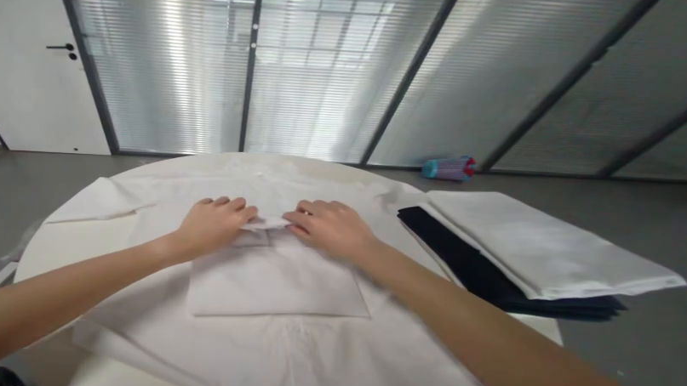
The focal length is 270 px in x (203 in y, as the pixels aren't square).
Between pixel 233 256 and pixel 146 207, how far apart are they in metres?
0.228

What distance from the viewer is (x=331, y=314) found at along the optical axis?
1.105 ft

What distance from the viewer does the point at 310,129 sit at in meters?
5.587

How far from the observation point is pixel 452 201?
0.519m

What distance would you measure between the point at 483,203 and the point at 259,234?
0.337m

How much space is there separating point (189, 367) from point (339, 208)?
0.296 metres

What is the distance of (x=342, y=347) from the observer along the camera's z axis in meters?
0.309

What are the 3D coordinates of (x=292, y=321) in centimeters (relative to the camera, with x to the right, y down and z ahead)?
(-5.6, 20.3, 31.3)

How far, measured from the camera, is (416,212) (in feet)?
1.818

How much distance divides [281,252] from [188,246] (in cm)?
15.4

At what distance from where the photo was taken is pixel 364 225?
0.381 metres

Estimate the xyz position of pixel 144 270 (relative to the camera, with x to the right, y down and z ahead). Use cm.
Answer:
(-20.0, 10.9, 22.6)

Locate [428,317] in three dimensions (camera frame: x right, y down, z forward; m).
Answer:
(0.082, 0.174, 0.331)

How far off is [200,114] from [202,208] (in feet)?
15.613

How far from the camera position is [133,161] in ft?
6.116

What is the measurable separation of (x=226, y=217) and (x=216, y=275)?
10.3cm

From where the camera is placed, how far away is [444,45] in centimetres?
254.7

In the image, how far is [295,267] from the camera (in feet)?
1.227
